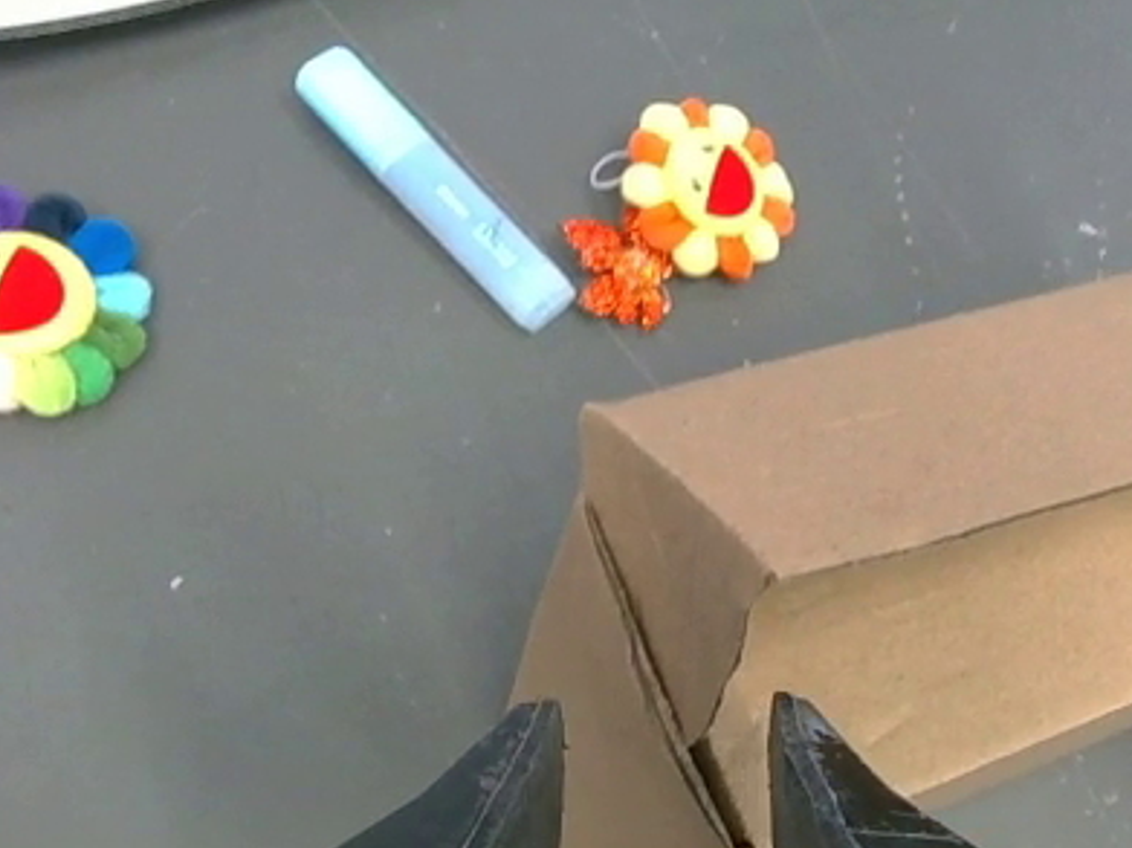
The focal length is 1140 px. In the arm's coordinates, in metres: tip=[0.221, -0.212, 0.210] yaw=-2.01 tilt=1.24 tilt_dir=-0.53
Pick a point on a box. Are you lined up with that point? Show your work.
Box: pixel (1092, 591)
Going straight down, the gripper lands at: (586, 797)
Error right in the picture ≈ 0.074 m
Error up in the picture ≈ 0.029 m
Picture right, in the arm's axes = (cos(yaw), sin(yaw)) = (cos(-2.01), sin(-2.01)) = (-0.425, -0.905)
Picture up, in the arm's axes = (-sin(yaw), cos(yaw)) = (0.905, -0.425)
Move = error right × picture right + error up × picture up = 0.074 × (-0.425, -0.905) + 0.029 × (0.905, -0.425) = (-0.005, -0.079) m
New position = tip + move = (0.221, -0.212) + (-0.005, -0.079) = (0.216, -0.291) m
Length of the move = √((-0.005)² + (-0.079)²) = 0.079 m
Lined up (within 0.02 m)? 0.079 ≥ 0.02, so no
